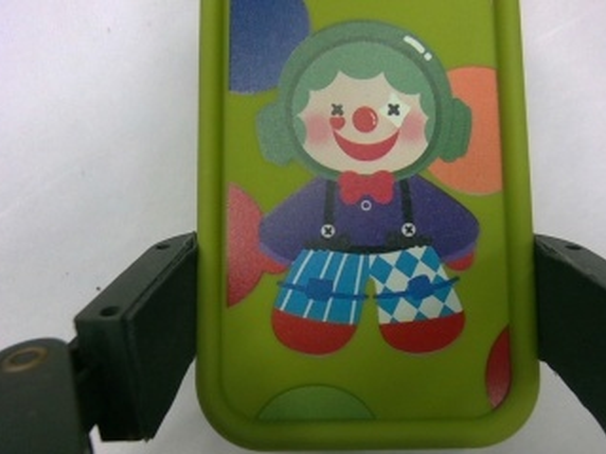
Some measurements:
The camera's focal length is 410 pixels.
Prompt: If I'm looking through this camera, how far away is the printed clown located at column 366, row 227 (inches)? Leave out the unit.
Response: 3.3

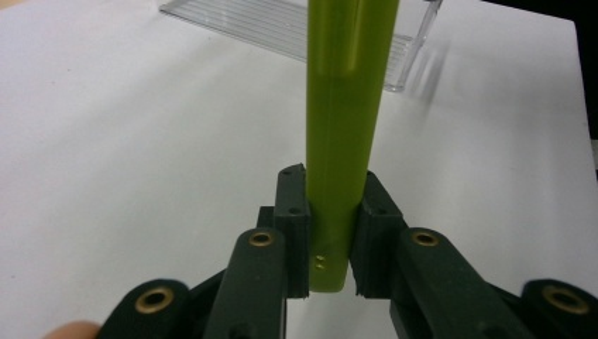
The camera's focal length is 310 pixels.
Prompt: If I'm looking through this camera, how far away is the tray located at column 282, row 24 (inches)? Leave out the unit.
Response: 12.2

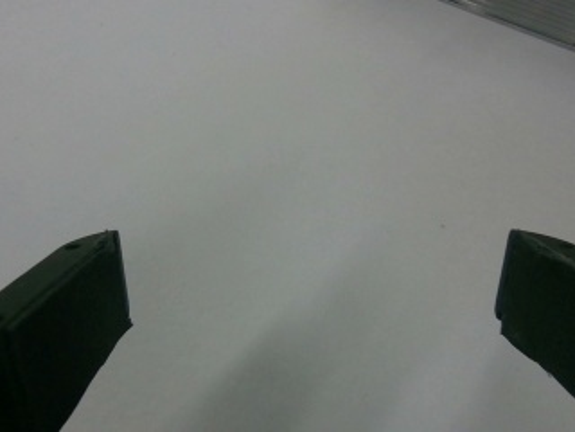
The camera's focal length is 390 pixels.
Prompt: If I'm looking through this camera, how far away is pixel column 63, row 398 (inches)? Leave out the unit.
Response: 2.6

